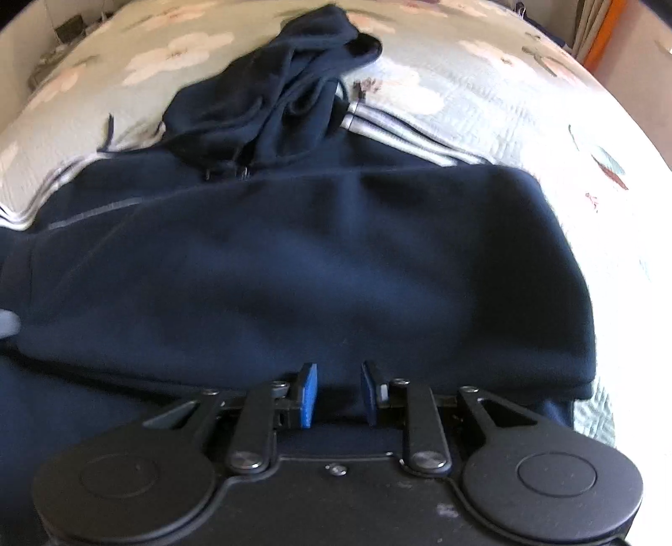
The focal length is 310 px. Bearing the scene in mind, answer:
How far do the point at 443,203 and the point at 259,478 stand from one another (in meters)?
0.188

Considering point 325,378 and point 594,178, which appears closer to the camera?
point 325,378

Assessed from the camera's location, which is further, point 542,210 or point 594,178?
point 594,178

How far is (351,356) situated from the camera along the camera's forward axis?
15.2 cm

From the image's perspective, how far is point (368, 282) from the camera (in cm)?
16.3

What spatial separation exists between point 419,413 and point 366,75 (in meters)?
0.403

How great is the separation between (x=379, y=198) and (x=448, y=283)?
0.068 meters

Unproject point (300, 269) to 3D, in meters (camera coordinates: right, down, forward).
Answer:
(-0.020, -0.012, 0.156)

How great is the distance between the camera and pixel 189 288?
0.147 meters

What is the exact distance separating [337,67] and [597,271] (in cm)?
35.4

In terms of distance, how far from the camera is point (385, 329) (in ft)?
0.518

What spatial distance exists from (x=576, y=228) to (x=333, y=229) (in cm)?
27.5

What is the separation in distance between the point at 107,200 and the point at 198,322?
6.73 inches

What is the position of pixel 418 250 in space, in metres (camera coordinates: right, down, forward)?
(0.045, -0.025, 0.177)

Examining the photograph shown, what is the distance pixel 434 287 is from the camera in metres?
0.170

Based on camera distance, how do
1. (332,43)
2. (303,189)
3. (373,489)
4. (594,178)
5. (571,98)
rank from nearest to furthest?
(373,489)
(303,189)
(332,43)
(594,178)
(571,98)

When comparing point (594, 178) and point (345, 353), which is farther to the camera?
point (594, 178)

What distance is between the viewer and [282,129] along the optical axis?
24.5 cm

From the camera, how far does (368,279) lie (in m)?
0.163

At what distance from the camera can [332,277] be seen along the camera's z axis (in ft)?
0.520

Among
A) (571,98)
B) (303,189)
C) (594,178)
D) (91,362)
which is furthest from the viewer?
(571,98)

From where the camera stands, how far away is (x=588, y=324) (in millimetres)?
154

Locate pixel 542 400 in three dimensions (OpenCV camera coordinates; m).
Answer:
(0.119, 0.063, 0.149)
